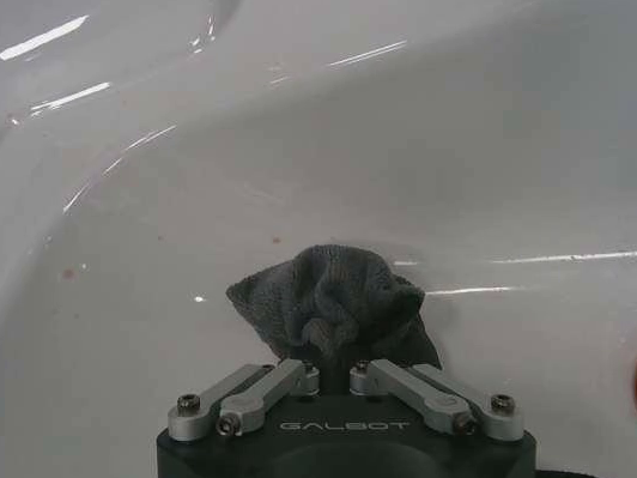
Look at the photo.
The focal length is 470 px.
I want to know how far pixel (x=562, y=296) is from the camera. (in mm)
It's roughly 248 mm from the lens.
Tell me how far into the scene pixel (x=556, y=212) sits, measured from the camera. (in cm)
Roughly 24.4 cm from the viewpoint.
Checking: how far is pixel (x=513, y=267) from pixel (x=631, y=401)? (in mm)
The distance is about 83 mm.
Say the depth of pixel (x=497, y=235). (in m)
It's 0.260 m away.
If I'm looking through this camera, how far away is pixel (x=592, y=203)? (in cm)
Maybe 23.6 cm.
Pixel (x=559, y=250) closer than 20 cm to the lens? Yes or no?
no
